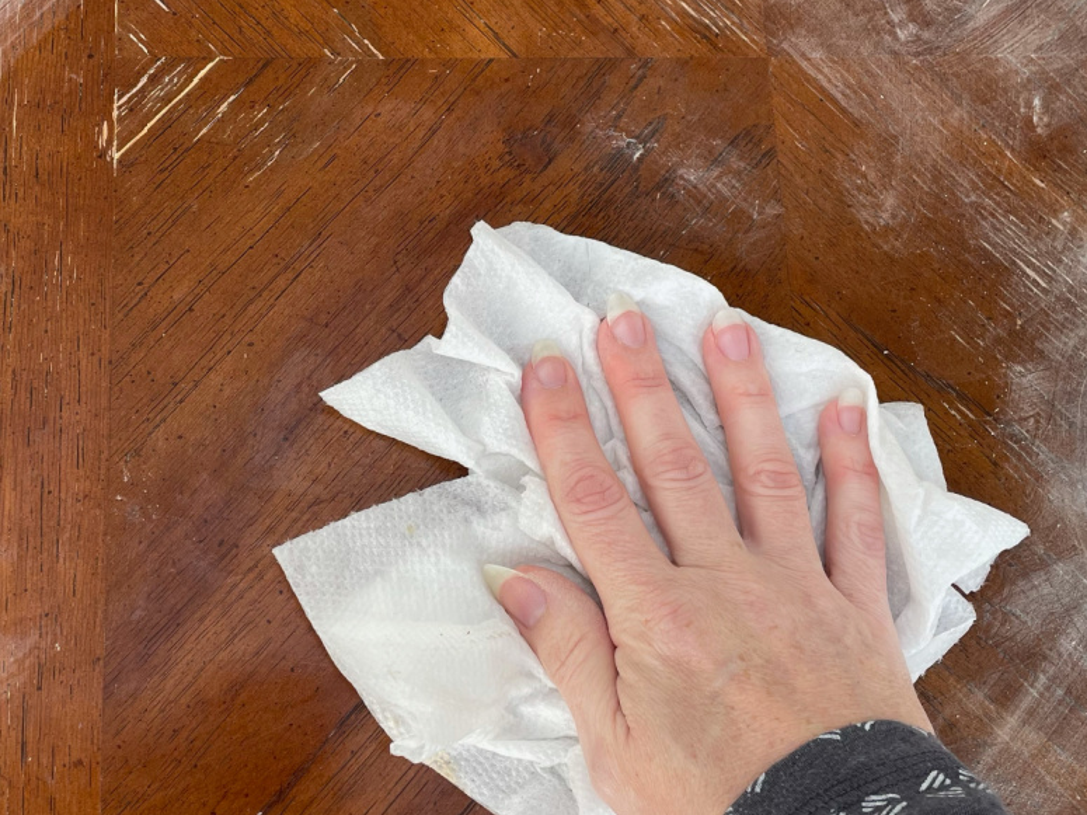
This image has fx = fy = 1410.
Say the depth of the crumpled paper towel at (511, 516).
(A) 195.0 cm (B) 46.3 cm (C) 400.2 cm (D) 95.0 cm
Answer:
B
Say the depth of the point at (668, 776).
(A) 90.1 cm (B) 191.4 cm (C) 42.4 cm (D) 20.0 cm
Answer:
C
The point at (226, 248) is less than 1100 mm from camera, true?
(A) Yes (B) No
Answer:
A
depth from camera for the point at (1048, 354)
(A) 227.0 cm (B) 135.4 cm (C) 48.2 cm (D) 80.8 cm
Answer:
C
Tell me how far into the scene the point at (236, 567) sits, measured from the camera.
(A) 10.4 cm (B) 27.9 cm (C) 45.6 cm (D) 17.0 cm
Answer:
C
